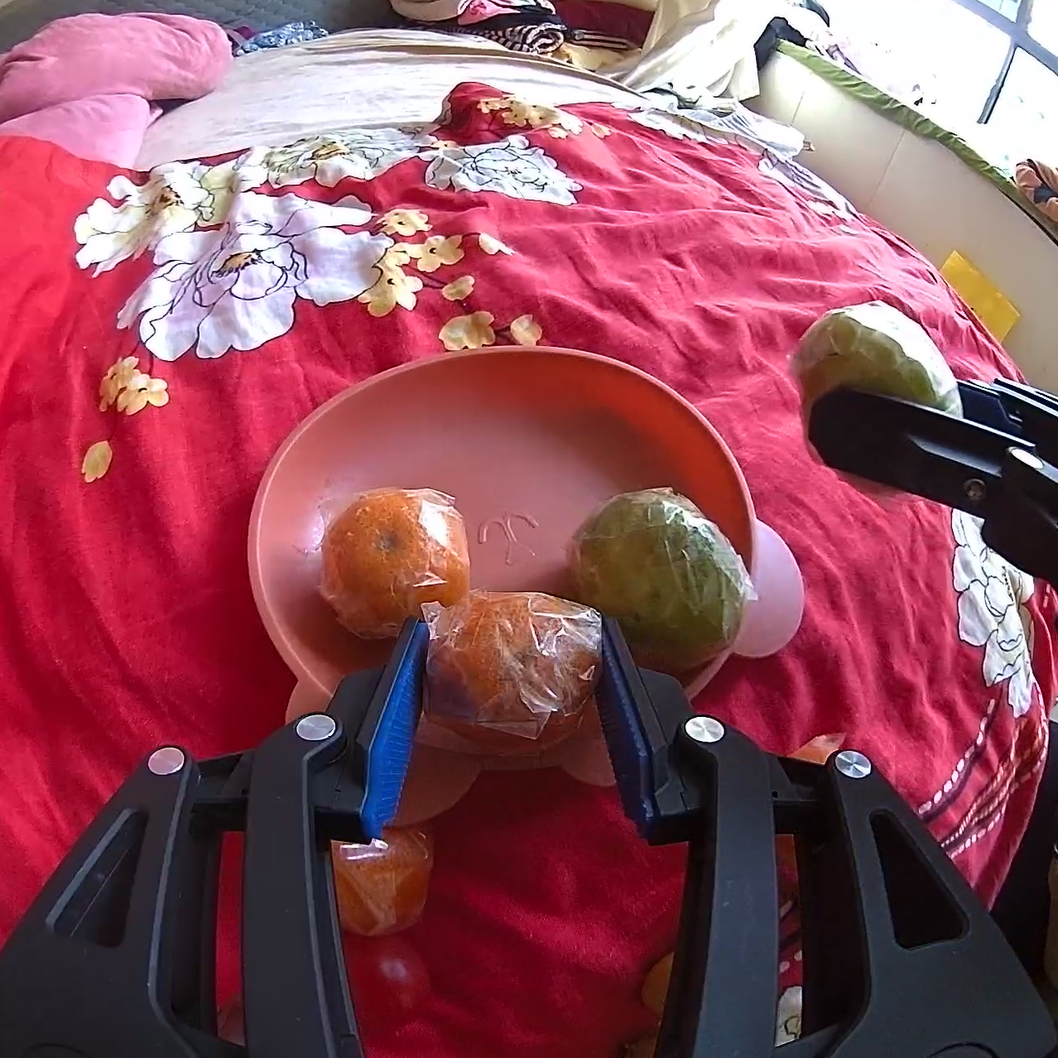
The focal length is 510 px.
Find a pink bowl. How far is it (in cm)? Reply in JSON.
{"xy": [532, 435], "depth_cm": 17.8}
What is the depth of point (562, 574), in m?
0.157
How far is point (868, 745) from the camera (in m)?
0.131
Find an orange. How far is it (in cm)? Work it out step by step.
Position in the image: (394, 551)
Edge pixels: (322, 563), (468, 563)
Span in the image = 468 − 322 = 146 px
Actual span ≈ 3.7 cm
Distance = focal length × actual span / span in the image = 510 × 3.7 / 146 = 12.9 cm
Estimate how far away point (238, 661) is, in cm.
12.6
